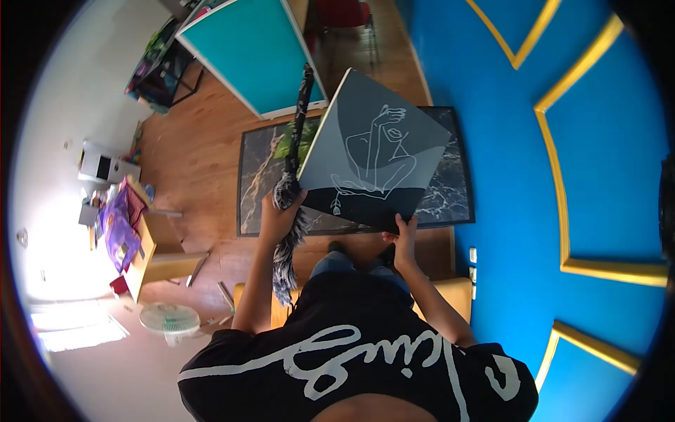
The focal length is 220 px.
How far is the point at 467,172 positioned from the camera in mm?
936

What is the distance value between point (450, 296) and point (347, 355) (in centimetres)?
89.0

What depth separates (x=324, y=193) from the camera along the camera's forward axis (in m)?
0.450

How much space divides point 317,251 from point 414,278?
114.4cm

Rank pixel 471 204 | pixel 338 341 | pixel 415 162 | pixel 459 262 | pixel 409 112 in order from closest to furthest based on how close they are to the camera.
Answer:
1. pixel 338 341
2. pixel 409 112
3. pixel 415 162
4. pixel 471 204
5. pixel 459 262

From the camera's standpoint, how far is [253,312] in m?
0.384

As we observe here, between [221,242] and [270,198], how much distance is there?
5.496ft

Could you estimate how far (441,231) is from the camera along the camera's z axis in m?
1.398

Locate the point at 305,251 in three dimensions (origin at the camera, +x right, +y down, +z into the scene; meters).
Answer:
(-0.292, 0.303, 1.533)

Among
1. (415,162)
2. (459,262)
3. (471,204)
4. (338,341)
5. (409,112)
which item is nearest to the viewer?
(338,341)

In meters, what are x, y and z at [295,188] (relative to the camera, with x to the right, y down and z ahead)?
(-0.093, -0.040, 0.396)

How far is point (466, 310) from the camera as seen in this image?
0.937 metres

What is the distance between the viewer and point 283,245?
441mm

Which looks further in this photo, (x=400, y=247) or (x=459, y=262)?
(x=459, y=262)

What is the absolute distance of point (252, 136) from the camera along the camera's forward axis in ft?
3.861

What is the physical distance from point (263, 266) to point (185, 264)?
213.4cm

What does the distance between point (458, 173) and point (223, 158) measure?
1.964 m

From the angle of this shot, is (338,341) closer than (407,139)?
Yes

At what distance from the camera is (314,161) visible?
41.4 cm

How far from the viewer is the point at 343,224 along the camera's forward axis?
1.014 m

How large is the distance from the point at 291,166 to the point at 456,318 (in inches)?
18.75

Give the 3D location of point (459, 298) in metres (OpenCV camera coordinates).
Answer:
(0.573, 0.447, 0.916)

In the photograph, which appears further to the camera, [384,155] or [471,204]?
[471,204]
